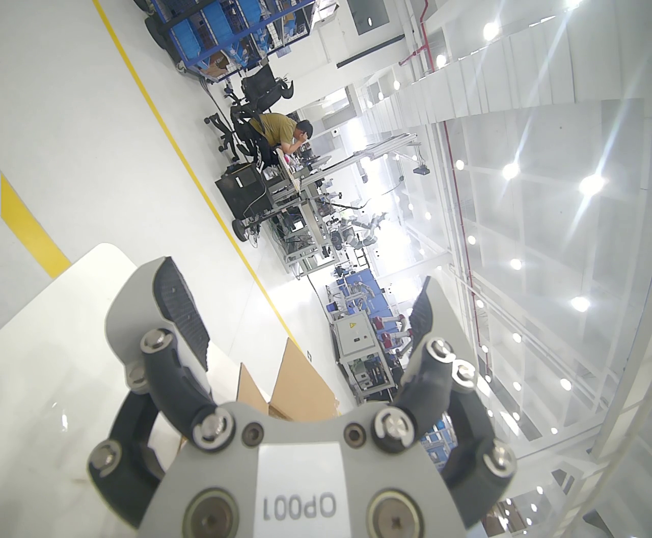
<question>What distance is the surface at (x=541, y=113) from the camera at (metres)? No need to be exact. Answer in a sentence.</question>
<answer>It's 3.1 meters away.</answer>
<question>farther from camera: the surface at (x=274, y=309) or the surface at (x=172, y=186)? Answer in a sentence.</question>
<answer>The more distant is the surface at (x=274, y=309).</answer>
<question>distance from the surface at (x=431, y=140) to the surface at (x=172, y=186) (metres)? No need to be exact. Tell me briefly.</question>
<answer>Around 5.6 meters, point to point.</answer>
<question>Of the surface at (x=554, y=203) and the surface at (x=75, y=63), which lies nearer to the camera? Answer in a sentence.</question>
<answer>The surface at (x=75, y=63) is nearer.</answer>
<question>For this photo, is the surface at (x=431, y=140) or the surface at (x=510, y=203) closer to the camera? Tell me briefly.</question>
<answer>the surface at (x=510, y=203)</answer>
